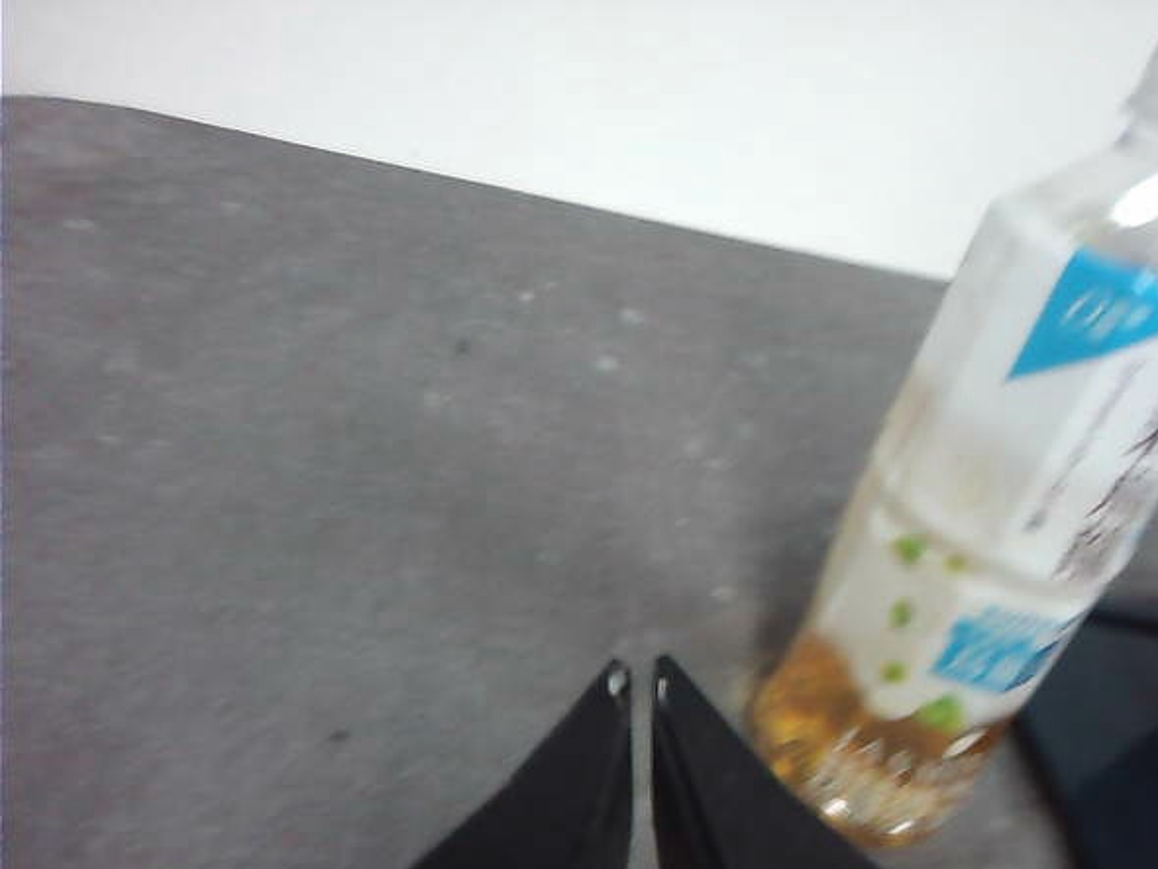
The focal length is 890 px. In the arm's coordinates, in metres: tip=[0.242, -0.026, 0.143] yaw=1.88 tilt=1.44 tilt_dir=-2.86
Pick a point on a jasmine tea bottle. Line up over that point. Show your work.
Jasmine tea bottle: at (1019, 473)
Spot straight below the gripper: below the picture
Error right in the picture ≈ 0.078 m
Error up in the picture ≈ 0.073 m
Picture right, in the arm's axes = (cos(yaw), sin(yaw)) = (cos(1.88), sin(1.88)) = (-0.304, 0.953)
Picture up, in the arm's axes = (-sin(yaw), cos(yaw)) = (-0.953, -0.304)
Move = error right * picture right + error up * picture up = 0.078 * (-0.304, 0.953) + 0.073 * (-0.953, -0.304) = (-0.093, 0.052) m
Goal = tip + move = (0.242, -0.026) + (-0.093, 0.052) = (0.149, 0.026) m
Distance to move = sqrt((-0.093)^2 + 0.052^2) = 0.107 m
Lined up before the move (within 0.02 m)? 0.107 >= 0.02, so no
